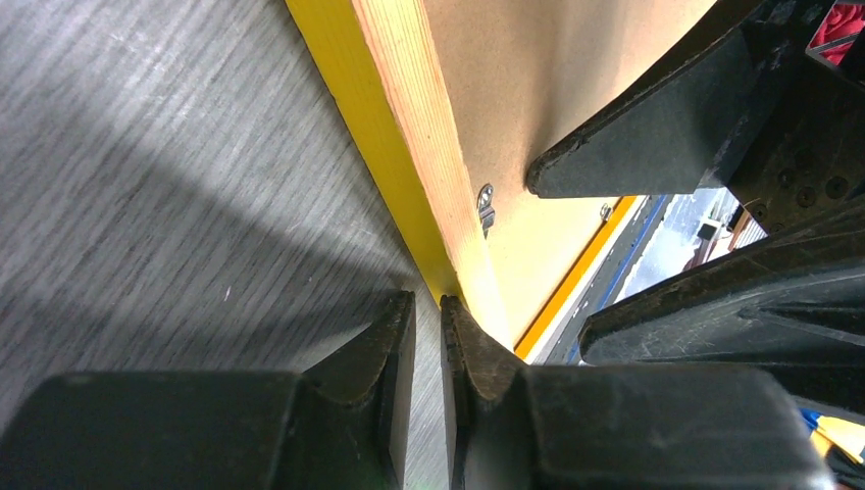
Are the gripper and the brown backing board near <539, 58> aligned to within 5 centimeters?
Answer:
no
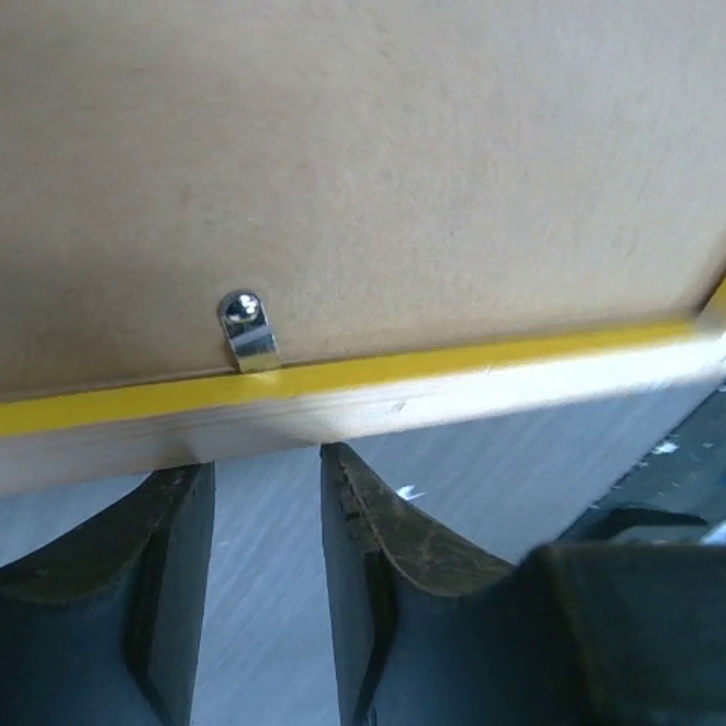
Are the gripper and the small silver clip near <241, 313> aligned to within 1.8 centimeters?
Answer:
no
